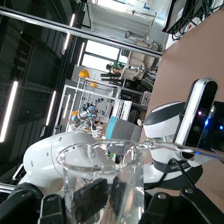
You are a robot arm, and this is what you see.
the spot at pixel column 121, row 211 depth value: 0.094 m
lens-to-spot at pixel column 43, row 217 distance: 0.095 m
excess range of the spot at pixel column 172, row 47 relative to the spot at pixel column 25, row 196: 0.974 m
